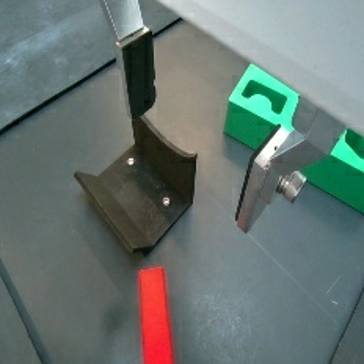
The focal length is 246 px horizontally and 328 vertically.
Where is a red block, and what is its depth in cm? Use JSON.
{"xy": [159, 335], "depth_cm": 20.9}
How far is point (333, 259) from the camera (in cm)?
30.9
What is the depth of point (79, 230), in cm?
32.5
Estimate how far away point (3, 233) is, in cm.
32.1
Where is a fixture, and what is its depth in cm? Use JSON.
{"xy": [141, 190], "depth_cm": 34.4}
